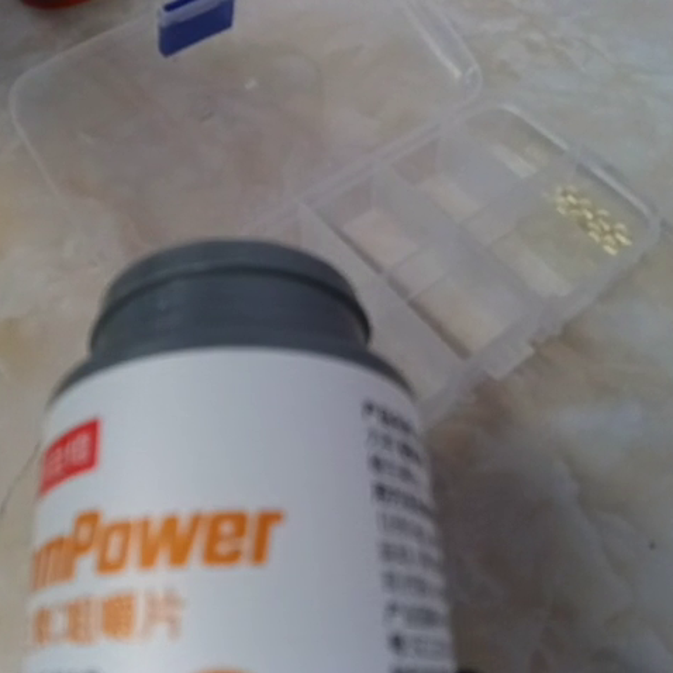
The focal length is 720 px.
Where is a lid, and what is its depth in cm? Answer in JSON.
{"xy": [324, 127], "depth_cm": 22.4}
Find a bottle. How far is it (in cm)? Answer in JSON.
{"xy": [235, 514], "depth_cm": 6.7}
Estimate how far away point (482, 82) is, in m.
0.228
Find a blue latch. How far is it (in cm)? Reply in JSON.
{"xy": [189, 21], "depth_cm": 19.5}
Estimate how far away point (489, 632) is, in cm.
13.9
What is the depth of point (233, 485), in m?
0.069
